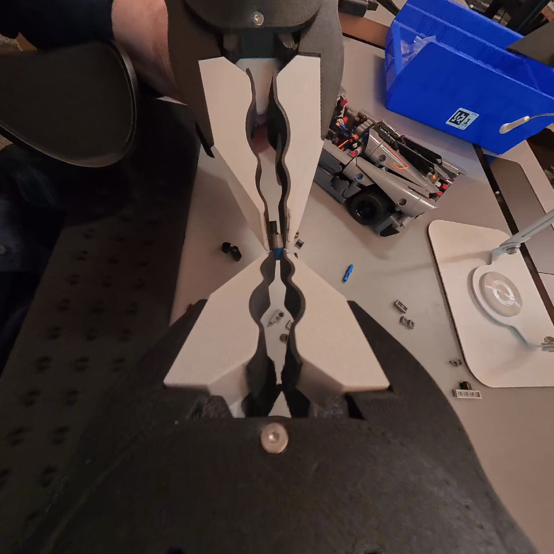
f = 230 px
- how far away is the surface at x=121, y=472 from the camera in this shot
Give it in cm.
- 4.4 cm
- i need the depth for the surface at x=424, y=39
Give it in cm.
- 40.5 cm
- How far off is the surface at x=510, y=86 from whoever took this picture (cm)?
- 36.4 cm
